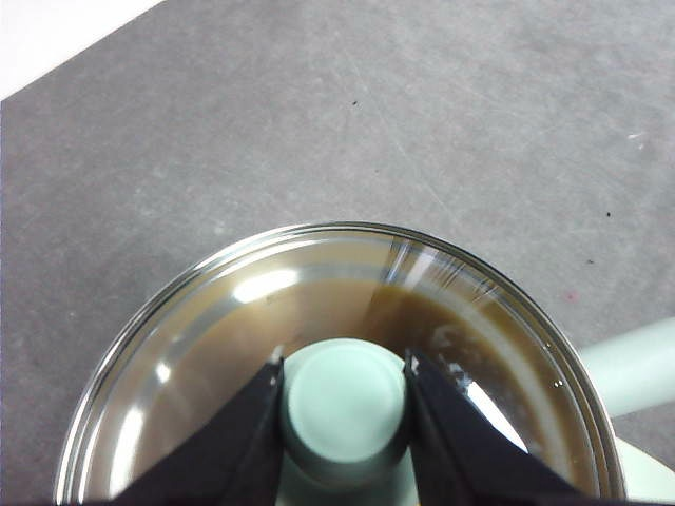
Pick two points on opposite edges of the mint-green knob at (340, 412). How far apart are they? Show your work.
Actual size ≈ 2.7 cm
Opposite edges: (281, 414), (404, 411)
Size in the image = √((404 − 281)² + (414 − 411)²) = 123 px
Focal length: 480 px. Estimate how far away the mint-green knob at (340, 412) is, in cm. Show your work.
Distance from the camera = focal length × actual size ÷ size in the image = 480 × 2.7 ÷ 123 = 10.5 cm
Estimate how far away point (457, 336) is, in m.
0.184
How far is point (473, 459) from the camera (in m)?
0.075
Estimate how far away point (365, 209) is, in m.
0.391
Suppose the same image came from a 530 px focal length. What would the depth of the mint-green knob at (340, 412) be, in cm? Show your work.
Distance from the camera = focal length × actual size ÷ size in the image = 530 × 2.7 ÷ 123 = 11.6 cm
